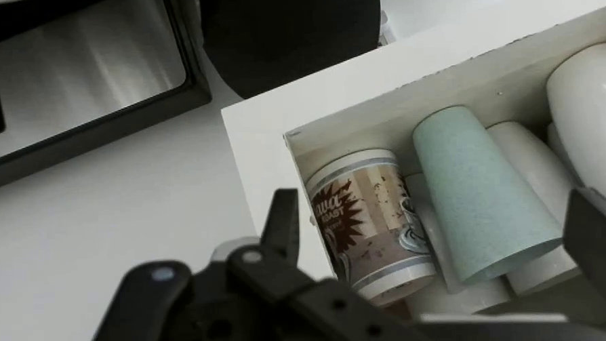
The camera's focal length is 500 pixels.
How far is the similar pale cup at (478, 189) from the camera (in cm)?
37.6
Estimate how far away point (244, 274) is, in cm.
10.8
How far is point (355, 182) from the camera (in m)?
0.406
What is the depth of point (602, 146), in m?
0.380
